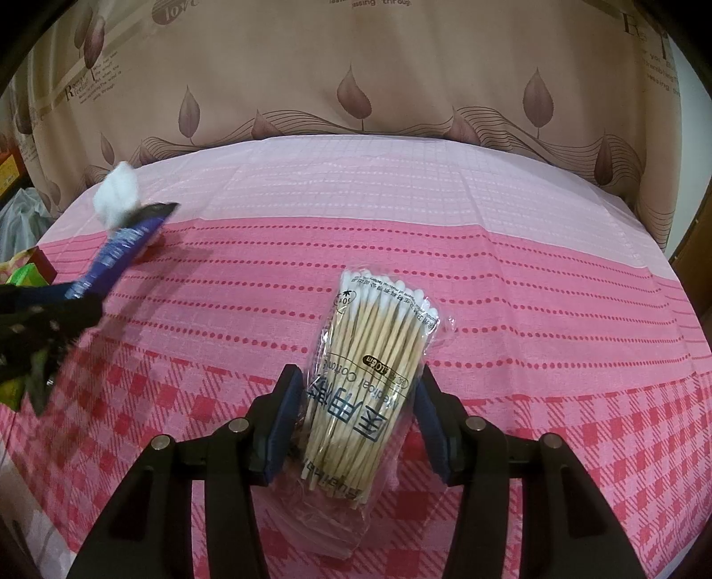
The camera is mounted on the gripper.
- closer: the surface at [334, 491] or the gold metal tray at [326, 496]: gold metal tray not found
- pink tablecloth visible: 1
